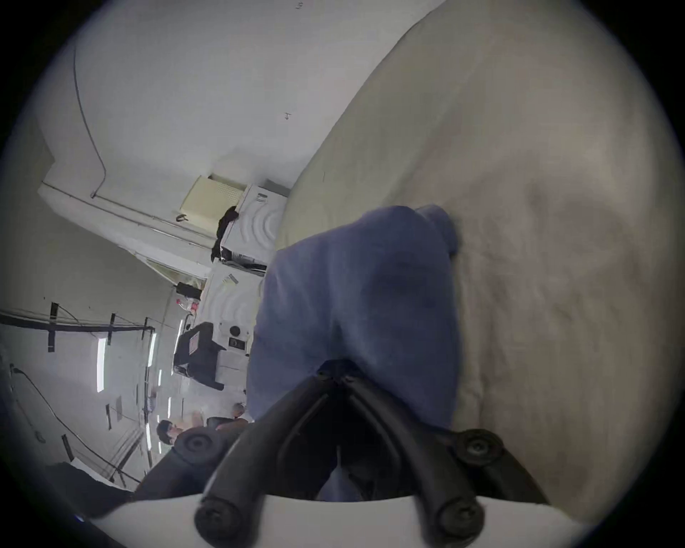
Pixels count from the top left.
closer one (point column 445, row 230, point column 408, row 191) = point column 445, row 230
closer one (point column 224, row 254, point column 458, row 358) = point column 458, row 358
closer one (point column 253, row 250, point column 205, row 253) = point column 253, row 250
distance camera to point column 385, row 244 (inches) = 4
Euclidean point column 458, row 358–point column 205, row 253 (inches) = 91
